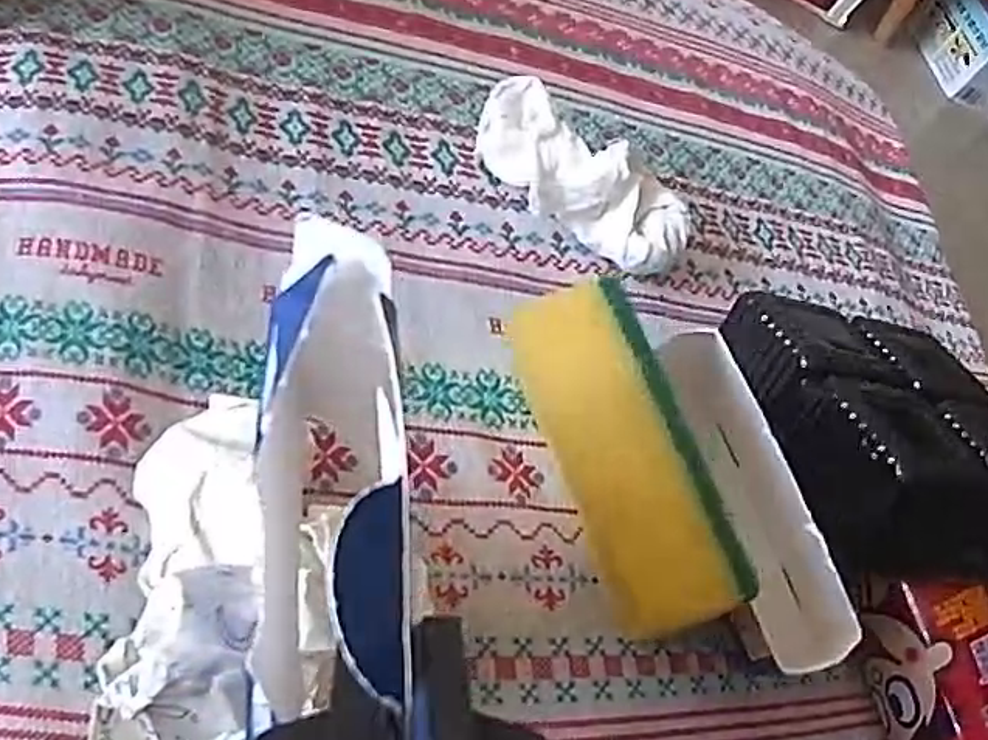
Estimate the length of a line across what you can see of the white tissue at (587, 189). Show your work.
Real size ≈ 8.2 cm
Opposite edges: (480, 112), (682, 257)
Size in the image = √((682 - 480)² + (257 - 112)²) = 249 px
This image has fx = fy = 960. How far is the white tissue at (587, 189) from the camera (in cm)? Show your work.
Distance = focal length · real size / size in the image = 960 · 8.2 / 249 = 31.6 cm
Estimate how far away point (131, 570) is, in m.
0.210
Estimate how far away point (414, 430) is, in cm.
26.0
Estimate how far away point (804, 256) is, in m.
0.363
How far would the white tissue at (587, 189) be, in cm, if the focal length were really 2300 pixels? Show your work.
Distance = focal length · real size / size in the image = 2300 · 8.2 / 249 = 75.7 cm
